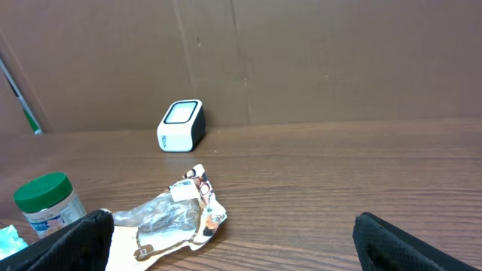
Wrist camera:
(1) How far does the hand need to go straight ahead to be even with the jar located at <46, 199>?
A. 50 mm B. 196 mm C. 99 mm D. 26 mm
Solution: B. 196 mm
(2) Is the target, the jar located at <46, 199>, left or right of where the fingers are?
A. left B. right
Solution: A. left
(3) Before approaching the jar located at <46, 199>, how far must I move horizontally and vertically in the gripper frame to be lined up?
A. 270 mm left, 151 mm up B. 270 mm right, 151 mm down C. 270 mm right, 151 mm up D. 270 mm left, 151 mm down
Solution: D. 270 mm left, 151 mm down
